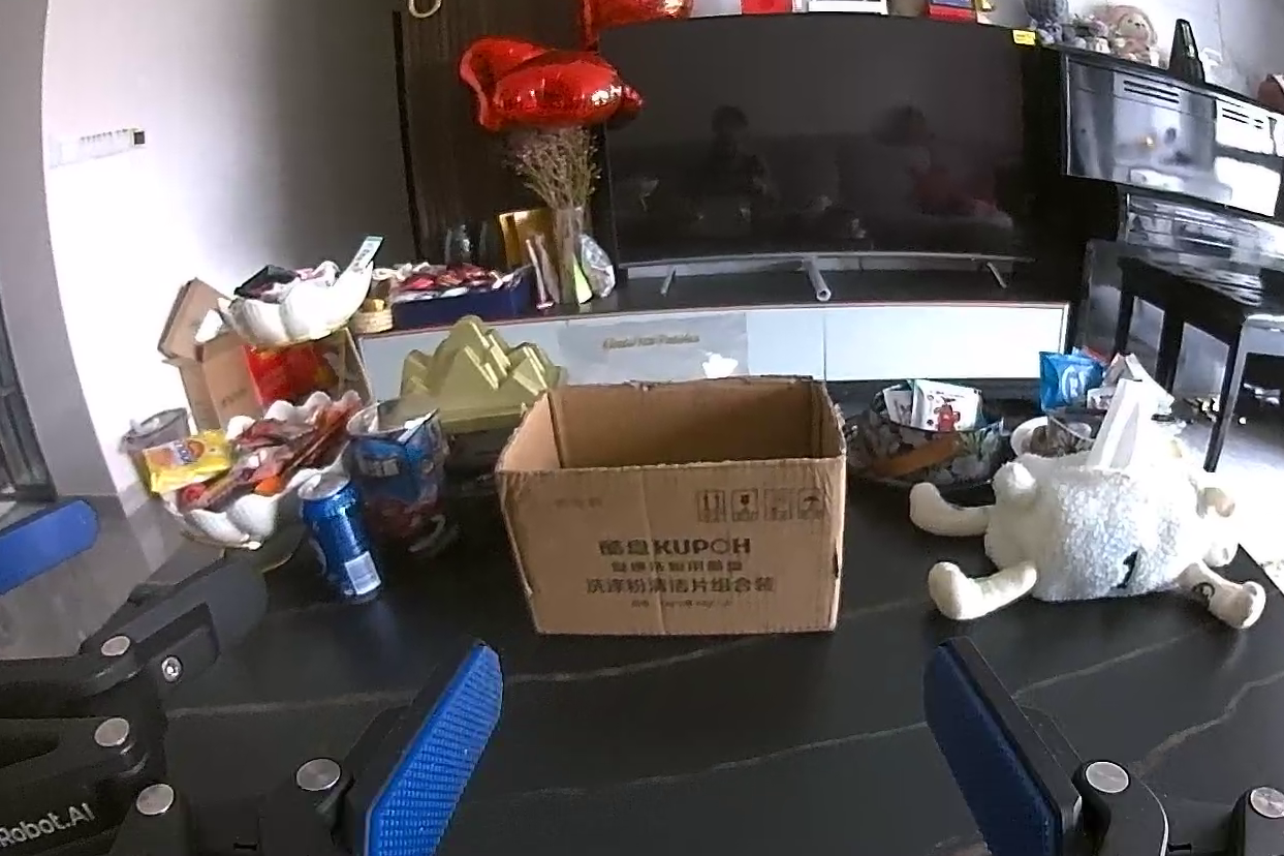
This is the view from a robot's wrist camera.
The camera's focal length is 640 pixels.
Operator: If I flick the white plush toy sideways toward whichever left-or-right border of the image is farthest, does it go left or right?
Robot: left
Operator: Rotate the picture 90 degrees clockwise: which edge, bottom or top, is the white plush toy now closer to?
Robot: bottom
